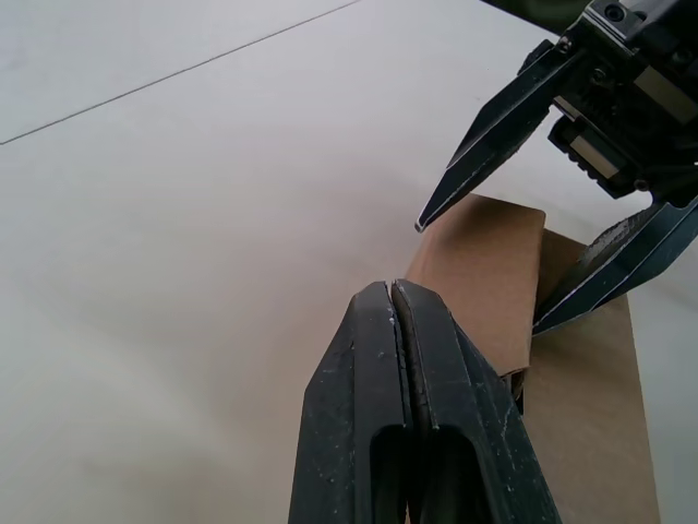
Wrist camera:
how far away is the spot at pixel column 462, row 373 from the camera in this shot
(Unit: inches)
About 2.5 inches.
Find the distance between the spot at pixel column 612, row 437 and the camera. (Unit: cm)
About 9.9 centimetres.
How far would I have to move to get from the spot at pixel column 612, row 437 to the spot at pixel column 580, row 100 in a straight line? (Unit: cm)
About 10.3 centimetres.
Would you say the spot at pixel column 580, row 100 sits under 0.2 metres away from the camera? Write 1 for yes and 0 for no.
1
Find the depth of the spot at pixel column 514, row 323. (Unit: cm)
About 10.6 centimetres.
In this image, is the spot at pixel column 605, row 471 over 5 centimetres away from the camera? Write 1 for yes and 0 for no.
1
